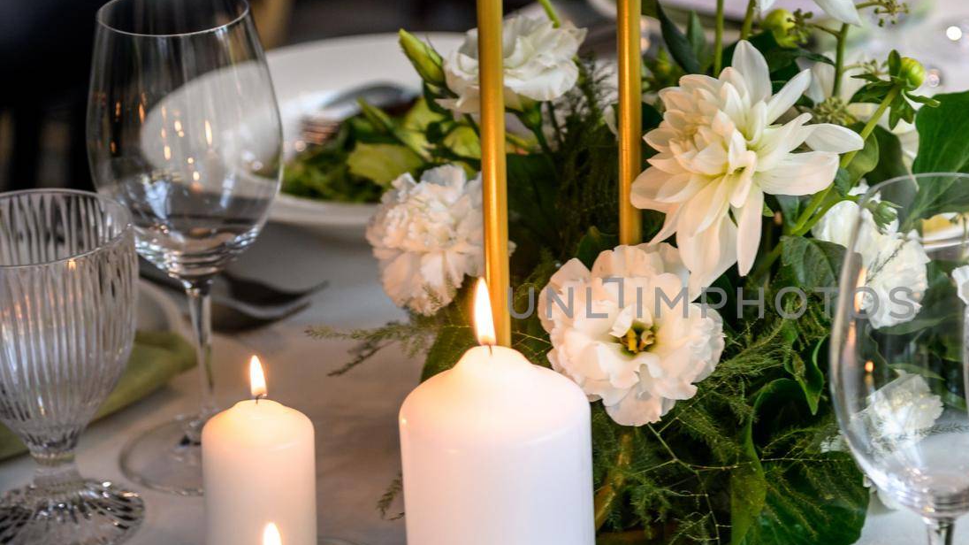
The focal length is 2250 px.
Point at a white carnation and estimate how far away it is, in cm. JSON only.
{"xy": [631, 331], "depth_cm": 82.9}
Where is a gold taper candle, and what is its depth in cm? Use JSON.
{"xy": [492, 125], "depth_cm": 81.2}
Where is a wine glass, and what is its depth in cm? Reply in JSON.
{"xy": [186, 165], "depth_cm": 97.0}
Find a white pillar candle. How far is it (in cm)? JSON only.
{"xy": [499, 526], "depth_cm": 79.0}
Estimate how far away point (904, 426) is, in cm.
78.3
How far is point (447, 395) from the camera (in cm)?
78.7
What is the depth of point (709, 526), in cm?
90.2
